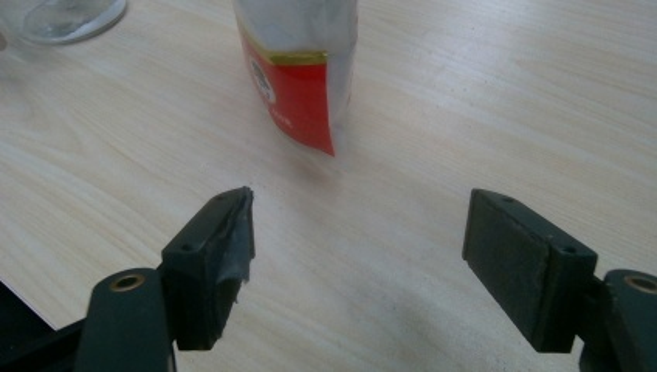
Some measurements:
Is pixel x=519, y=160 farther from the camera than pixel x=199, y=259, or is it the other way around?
pixel x=519, y=160
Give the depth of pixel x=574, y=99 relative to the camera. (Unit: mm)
192
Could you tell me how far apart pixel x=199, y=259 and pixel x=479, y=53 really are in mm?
218
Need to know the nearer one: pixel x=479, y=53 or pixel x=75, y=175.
pixel x=75, y=175
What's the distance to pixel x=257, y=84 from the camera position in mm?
159
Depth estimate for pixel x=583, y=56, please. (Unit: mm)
213
